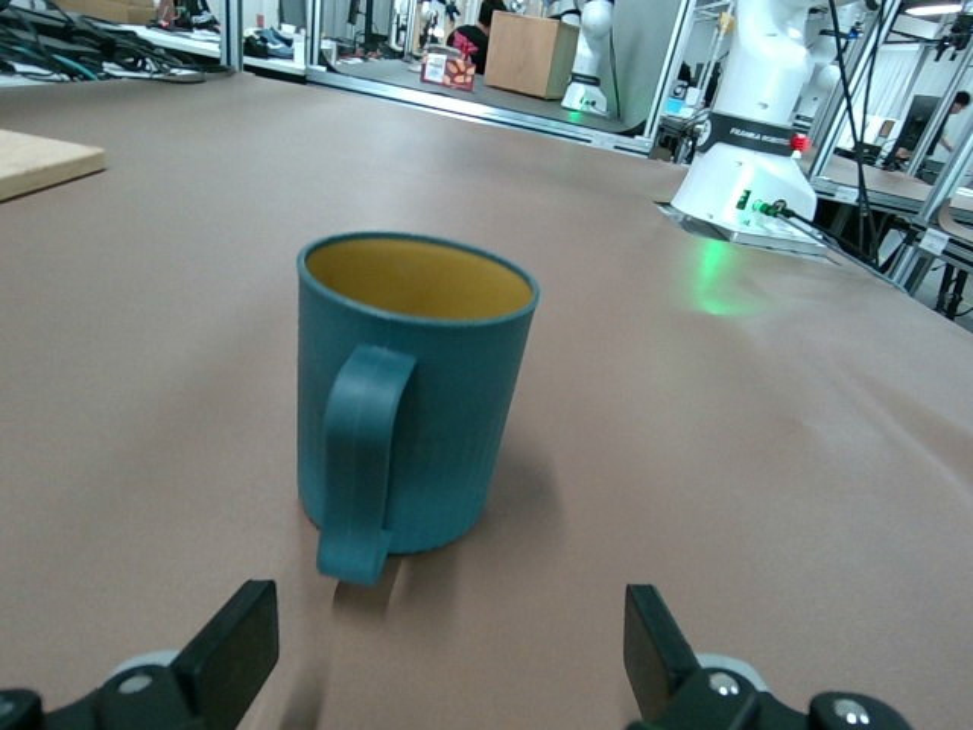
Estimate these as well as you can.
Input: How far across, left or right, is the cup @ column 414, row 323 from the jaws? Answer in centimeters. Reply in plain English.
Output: Compared with the fingertips, the cup @ column 414, row 323 sits off to the side by 1 cm to the left.
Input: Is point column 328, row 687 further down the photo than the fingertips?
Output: Yes.
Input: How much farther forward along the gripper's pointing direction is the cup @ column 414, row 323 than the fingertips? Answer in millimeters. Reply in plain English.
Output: The along-axis distance from the fingertips to the cup @ column 414, row 323 works out to 9 mm.
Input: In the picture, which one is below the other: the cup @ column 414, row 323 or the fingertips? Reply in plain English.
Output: In the picture, the fingertips are below the cup @ column 414, row 323.
